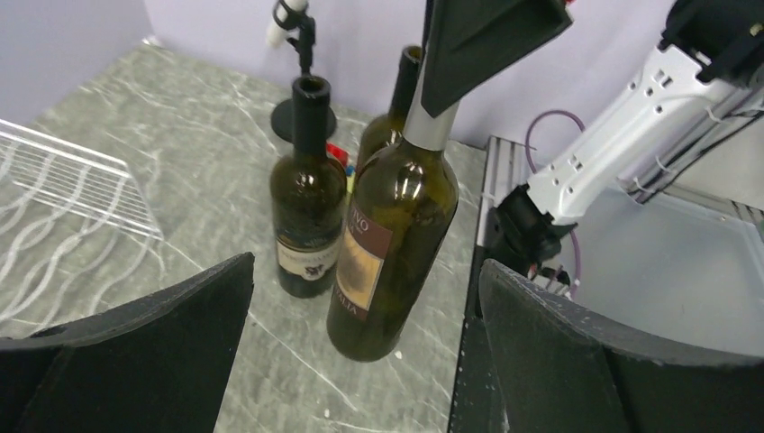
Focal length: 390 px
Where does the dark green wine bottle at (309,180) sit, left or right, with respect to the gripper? left
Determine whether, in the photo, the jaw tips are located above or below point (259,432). above
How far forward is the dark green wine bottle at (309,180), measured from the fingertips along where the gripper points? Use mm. 163 millimeters
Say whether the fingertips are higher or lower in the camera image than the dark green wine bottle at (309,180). lower
